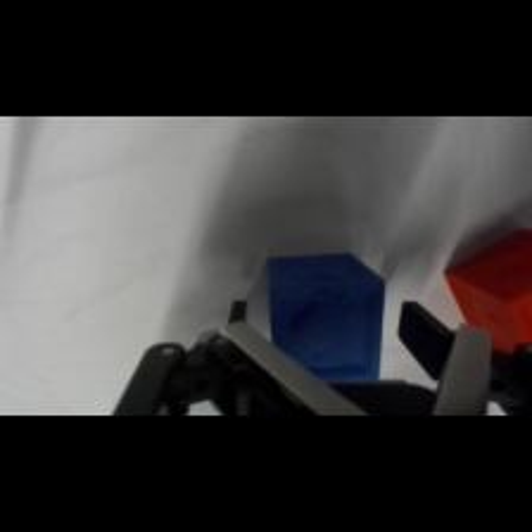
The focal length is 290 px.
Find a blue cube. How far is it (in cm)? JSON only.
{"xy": [326, 312], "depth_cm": 14.0}
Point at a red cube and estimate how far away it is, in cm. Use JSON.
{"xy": [492, 288], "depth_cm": 15.2}
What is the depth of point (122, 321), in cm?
19.3
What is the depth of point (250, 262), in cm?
18.4
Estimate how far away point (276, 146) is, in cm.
16.6
